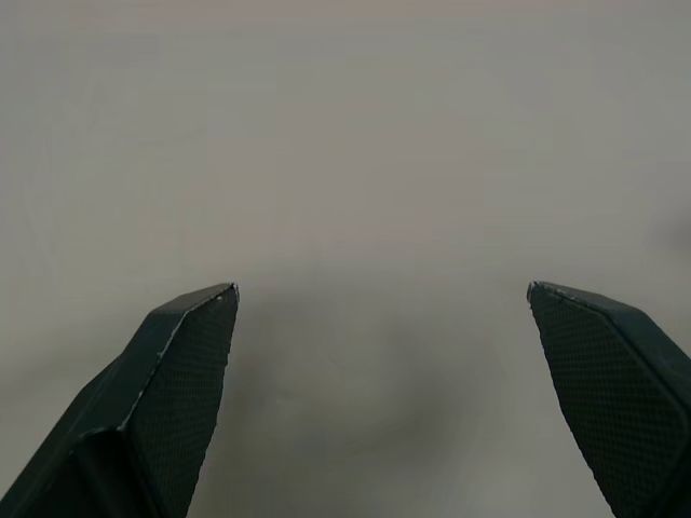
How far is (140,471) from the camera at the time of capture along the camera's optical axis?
5.7 centimetres

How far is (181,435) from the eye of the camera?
0.223 ft

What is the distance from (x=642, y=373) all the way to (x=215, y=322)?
7.5 cm

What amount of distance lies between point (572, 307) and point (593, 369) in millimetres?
13

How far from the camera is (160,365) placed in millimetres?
63

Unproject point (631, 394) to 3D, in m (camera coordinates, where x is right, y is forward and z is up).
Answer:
(0.044, 0.065, -0.021)

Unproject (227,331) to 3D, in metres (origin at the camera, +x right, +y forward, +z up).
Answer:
(-0.026, 0.094, -0.016)

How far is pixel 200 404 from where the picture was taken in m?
0.076

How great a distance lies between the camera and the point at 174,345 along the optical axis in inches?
2.64

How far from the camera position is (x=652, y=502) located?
0.061 m

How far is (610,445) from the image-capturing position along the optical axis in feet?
0.229

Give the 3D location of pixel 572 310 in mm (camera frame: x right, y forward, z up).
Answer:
(44, 82, -10)

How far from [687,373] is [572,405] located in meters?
0.025

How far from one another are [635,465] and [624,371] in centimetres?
1.4

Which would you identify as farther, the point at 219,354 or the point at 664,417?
the point at 219,354

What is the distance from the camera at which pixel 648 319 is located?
7.0 cm

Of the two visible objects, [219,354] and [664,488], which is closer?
[664,488]

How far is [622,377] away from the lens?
0.067 meters

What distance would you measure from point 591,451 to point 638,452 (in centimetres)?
1.3
